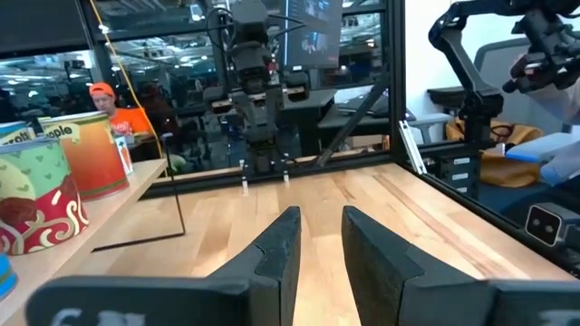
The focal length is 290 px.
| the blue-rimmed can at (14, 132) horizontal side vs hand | Left. |
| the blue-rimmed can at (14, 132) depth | 33 centimetres. |
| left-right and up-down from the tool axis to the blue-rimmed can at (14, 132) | Left by 33 centimetres; down by 2 centimetres. |
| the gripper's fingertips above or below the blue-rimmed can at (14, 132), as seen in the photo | Below. |
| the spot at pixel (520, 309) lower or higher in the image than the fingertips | Lower. |
